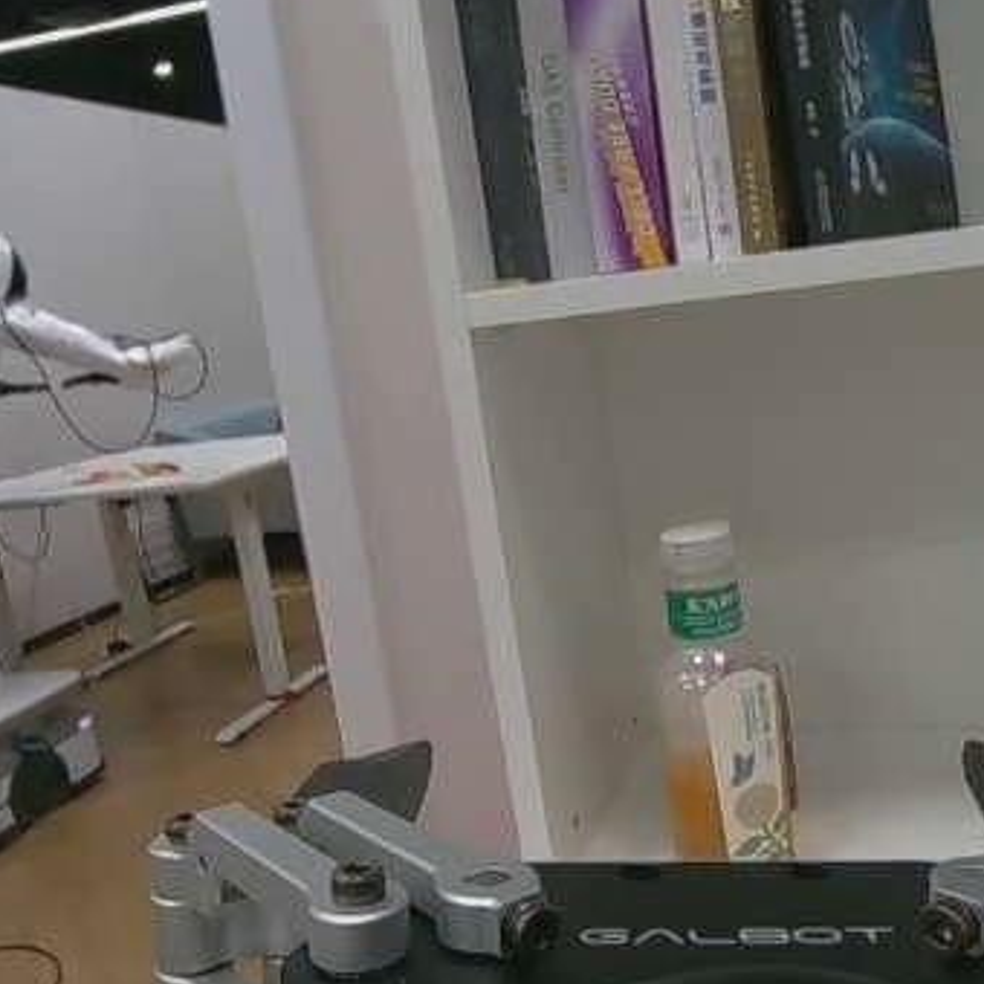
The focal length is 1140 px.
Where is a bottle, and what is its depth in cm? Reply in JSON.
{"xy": [724, 696], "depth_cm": 60.8}
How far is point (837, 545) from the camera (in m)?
0.809
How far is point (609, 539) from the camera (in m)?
0.801
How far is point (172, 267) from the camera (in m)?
5.379
